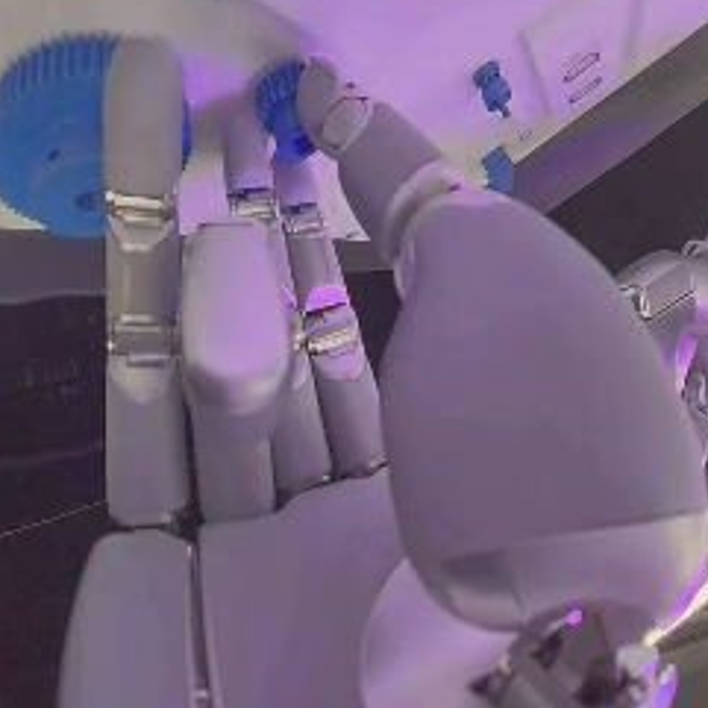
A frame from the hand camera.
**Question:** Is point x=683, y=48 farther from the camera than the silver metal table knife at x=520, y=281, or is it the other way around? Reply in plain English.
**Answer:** I don't see a silver metal table knife.

**Question:** What's the z-distance of point x=98, y=318 from the camera? A rough figure will do. Reply in plain English.
**Answer:** 0.62m, roughly.

**Question:** Estimate depth: the larger blue gear. A rough figure will do. Reply in plain English.
**Answer:** Roughly 0.07m.

**Question:** Can you see a small blue gear? Reply YES or NO.
**Answer:** YES.

